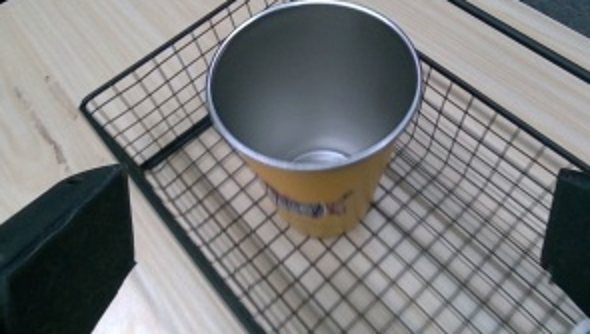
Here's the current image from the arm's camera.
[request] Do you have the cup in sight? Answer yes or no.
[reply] yes
